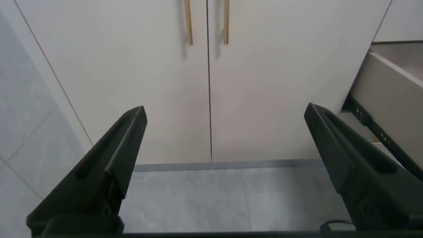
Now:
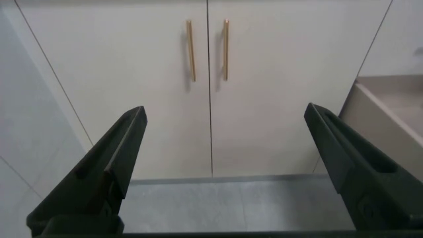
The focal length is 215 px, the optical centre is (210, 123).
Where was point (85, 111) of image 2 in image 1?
[72, 83]
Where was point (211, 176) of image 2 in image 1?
[211, 161]
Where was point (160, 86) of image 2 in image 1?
[154, 53]
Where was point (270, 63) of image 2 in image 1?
[276, 25]
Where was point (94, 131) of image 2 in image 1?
[83, 107]
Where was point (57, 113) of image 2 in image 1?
[41, 84]
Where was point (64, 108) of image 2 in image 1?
[48, 79]
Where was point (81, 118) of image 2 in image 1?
[68, 91]
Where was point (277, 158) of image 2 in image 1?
[281, 141]
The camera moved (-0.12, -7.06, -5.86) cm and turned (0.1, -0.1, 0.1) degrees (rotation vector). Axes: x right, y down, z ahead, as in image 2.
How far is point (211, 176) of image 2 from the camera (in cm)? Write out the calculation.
Match in image 1: (211, 161)
Lens distortion: small
Without the rotation = (211, 161) rotated by (-0.1, 0.1, -0.1) degrees = (211, 161)
Disparity in y = 161 - 176 = -15 px
Pixels from centre = 161 - 123 = 38 px
Depth = (focal length * move down - pixels from centre * move ahead) / disparity = (215 * (-7.06) - 38 * (-5.86)) / (-15) = (-1517.9 - (-222.68)) / (-15) = -1295.22 / (-15) = 86.3 cm
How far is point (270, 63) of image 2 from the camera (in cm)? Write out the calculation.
Match in image 1: (276, 25)
Lens distortion: small
Without the rotation = (276, 25) rotated by (-0.1, 0.1, -0.1) degrees = (276, 25)
Disparity in y = 25 - 63 = -38 px
Pixels from centre = 25 - 123 = -98 px
Depth = (focal length * move down - pixels from centre * move ahead) / disparity = (215 * (-7.06) - (-98) * (-5.86)) / (-38) = (-1517.9 - 574.28) / (-38) = -2092.18 / (-38) = 55.1 cm
